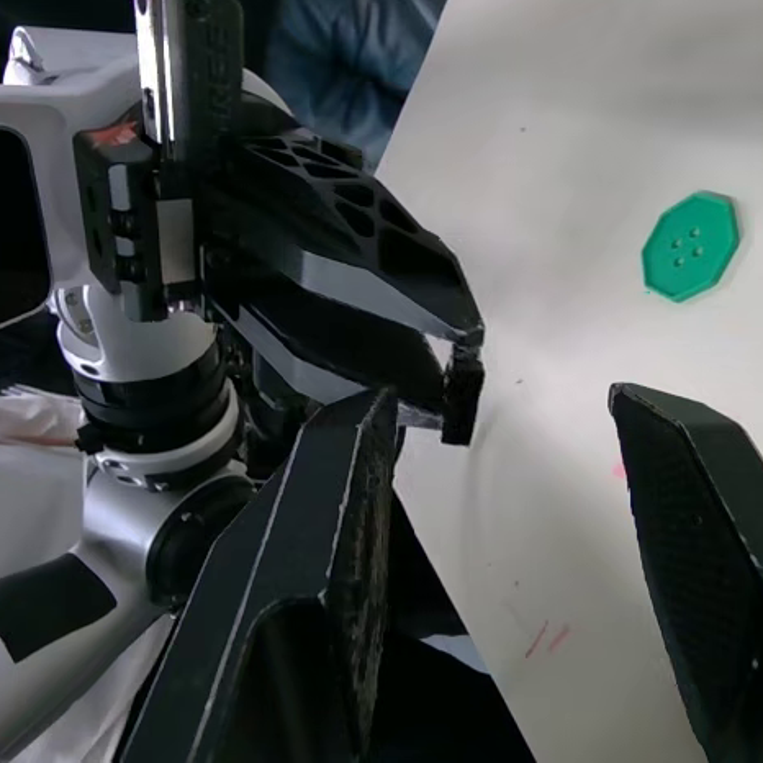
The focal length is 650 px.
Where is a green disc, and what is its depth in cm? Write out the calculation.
Location: (691, 243)
Edges: (663, 295), (719, 195)
Span in the image = sqrt((719 - 663)^2 + (295 - 195)^2) = 115 px
Real span: about 4.4 cm
Depth = focal length * real span / span in the image = 650 * 4.4 / 115 = 24.9 cm
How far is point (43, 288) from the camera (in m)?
0.144
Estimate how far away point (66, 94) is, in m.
0.139
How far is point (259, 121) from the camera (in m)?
0.144
